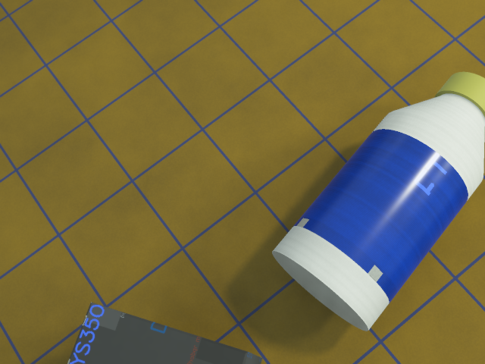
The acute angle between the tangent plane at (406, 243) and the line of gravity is 50 degrees.
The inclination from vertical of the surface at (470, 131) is 52 degrees.
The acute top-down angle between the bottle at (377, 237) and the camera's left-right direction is 49 degrees.
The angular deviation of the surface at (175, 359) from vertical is 90 degrees.
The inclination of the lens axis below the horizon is 70 degrees.
